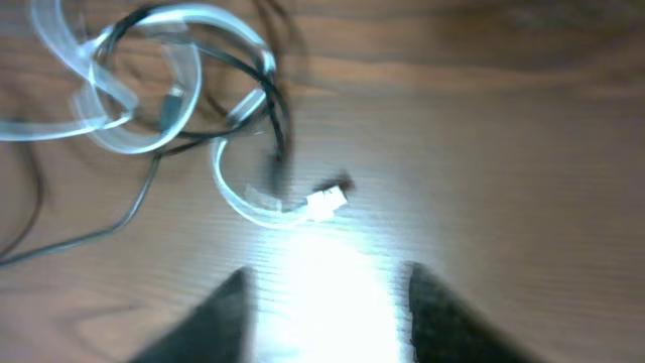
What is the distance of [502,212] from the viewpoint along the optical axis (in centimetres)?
20.8

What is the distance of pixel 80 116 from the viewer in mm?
262

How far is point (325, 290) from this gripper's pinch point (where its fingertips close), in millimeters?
159

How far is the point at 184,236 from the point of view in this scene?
26.3 centimetres

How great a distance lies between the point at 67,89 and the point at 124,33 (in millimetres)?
71

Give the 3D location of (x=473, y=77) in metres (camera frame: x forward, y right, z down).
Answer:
(0.197, 0.093, -0.062)

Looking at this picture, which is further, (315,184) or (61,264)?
(61,264)

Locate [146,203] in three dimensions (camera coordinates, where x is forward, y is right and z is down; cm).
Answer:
(26.5, -14.1, 1.9)

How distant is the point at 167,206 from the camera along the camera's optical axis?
0.261 m

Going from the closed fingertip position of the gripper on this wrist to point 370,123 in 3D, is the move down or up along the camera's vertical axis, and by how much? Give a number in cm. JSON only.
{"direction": "up", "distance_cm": 7.2}

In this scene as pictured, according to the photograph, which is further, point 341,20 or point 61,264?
point 61,264

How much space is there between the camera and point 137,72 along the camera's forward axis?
0.244m

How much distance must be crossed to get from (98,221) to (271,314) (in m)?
0.169

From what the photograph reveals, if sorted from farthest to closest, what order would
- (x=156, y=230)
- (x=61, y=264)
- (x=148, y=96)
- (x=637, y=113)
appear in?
(x=61, y=264), (x=156, y=230), (x=148, y=96), (x=637, y=113)

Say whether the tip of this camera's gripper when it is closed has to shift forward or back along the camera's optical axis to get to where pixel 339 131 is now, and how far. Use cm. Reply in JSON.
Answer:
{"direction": "forward", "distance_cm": 12.6}

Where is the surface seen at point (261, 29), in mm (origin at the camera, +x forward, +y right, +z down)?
(219, -39, -101)

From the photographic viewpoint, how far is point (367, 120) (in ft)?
0.707

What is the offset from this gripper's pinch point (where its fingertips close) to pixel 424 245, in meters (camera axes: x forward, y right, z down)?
(0.129, 0.072, 0.010)

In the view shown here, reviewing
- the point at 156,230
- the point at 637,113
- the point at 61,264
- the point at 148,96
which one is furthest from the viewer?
the point at 61,264

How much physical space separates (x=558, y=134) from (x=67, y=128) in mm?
359

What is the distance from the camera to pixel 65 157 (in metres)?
0.273

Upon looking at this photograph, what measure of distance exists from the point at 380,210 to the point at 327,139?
0.061m

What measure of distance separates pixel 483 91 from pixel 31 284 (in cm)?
42.2

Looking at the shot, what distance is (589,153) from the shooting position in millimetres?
192

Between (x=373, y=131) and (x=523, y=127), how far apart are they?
90 mm

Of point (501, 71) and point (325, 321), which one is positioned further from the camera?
point (325, 321)

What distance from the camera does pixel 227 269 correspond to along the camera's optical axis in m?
0.261
